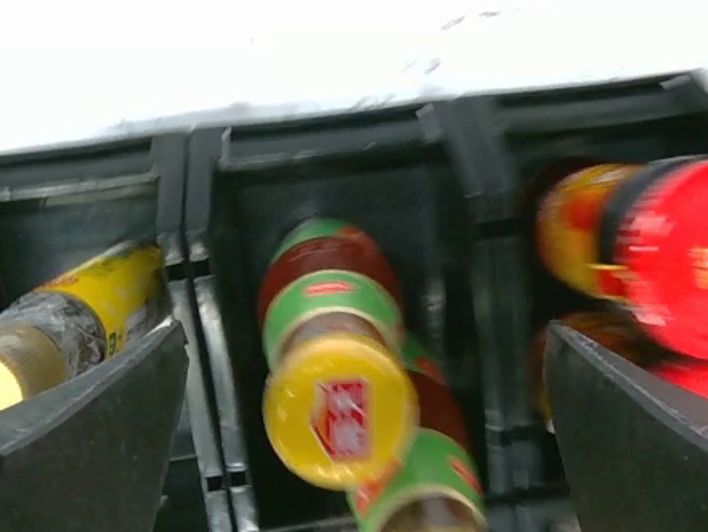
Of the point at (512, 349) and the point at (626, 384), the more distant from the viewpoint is the point at (512, 349).
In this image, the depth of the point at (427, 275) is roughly 32.8 centimeters.
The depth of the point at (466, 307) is 27.2 centimeters.
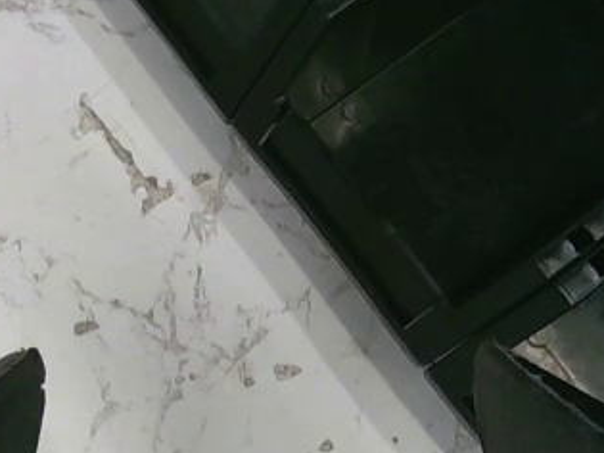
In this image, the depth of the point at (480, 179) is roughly 32.4 centimeters.
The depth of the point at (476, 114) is 33.1 centimeters.
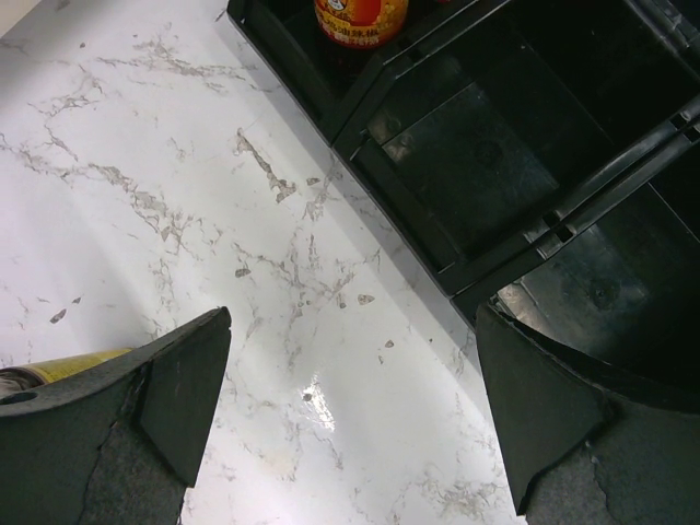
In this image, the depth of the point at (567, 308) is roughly 28.5 centimeters.
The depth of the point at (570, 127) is 30.4 centimeters.
